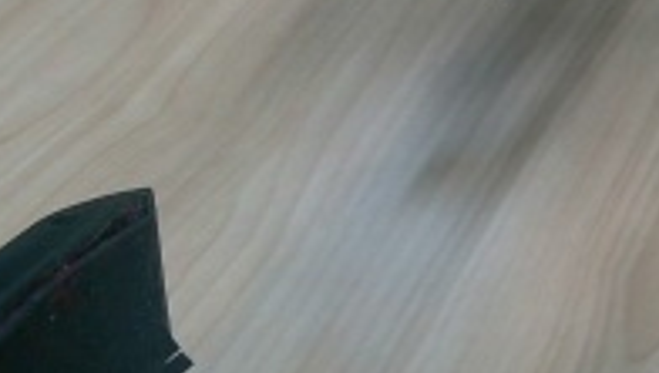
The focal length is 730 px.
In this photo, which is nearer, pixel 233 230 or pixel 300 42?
pixel 233 230

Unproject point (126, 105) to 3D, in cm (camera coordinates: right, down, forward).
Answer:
(-7.0, -2.9, 27.4)

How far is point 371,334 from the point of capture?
0.673ft

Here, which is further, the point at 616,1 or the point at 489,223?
the point at 616,1

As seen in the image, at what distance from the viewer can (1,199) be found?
259mm

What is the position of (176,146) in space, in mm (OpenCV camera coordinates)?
(-50, -14, 258)

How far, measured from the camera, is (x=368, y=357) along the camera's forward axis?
201 mm

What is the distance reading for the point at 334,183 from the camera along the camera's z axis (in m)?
0.237

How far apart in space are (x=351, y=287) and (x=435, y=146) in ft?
0.184

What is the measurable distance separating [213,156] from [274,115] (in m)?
0.025

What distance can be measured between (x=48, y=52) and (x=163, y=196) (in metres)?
0.091

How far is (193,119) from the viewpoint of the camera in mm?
264

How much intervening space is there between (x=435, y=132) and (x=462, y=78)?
2.5cm

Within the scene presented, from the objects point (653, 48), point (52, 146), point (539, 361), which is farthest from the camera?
point (52, 146)

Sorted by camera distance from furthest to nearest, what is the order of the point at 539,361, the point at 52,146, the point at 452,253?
the point at 52,146 → the point at 452,253 → the point at 539,361

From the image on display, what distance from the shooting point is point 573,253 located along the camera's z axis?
206 mm

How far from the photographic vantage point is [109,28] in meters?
0.299

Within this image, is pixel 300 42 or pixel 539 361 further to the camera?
pixel 300 42

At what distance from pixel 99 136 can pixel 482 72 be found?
13.5 centimetres

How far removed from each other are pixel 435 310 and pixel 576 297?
40mm

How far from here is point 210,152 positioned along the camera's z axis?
25.4 cm

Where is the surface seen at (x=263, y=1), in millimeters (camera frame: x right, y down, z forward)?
(-24, -72, 293)

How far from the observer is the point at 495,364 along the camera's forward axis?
192mm
